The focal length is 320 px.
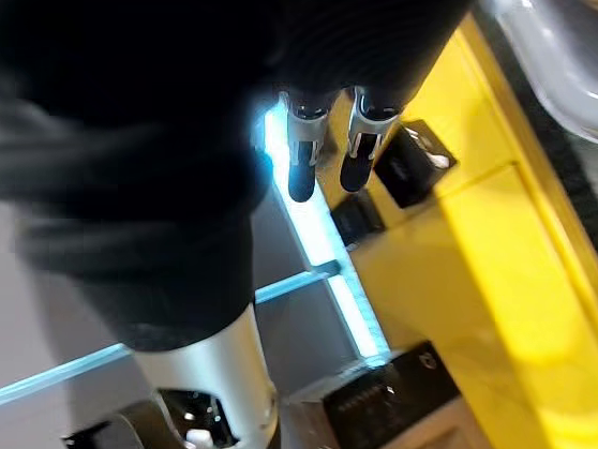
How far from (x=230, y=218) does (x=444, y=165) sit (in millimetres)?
511

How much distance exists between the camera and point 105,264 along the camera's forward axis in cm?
6.2

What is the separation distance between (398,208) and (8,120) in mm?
583

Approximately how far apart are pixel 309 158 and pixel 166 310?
0.108 m

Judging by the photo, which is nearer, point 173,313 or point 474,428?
point 173,313

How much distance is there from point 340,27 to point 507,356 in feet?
1.847

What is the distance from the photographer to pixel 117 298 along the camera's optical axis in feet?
0.232

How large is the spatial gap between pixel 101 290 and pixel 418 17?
0.284 feet

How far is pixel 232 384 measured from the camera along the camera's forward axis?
0.091m

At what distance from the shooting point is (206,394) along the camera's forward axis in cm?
8.9

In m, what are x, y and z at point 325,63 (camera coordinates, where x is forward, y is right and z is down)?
(0.070, 0.005, -0.033)

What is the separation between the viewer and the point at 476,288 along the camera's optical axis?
1.638 ft

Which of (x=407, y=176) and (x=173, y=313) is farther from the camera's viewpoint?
(x=407, y=176)

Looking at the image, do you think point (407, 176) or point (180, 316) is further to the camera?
point (407, 176)

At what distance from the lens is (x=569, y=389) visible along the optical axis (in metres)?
0.431

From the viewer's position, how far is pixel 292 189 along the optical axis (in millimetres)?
173

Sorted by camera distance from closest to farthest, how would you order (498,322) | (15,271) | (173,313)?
(173,313)
(498,322)
(15,271)

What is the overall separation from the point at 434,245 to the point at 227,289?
524 millimetres

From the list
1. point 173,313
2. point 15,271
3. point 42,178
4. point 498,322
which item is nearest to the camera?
point 42,178

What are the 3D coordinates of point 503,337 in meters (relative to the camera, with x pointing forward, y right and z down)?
(0.481, 0.299, 0.166)

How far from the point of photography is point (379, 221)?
2.076 feet

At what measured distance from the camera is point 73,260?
0.061m

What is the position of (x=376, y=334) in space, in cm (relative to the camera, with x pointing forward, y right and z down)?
(70.6, 17.1, 24.4)
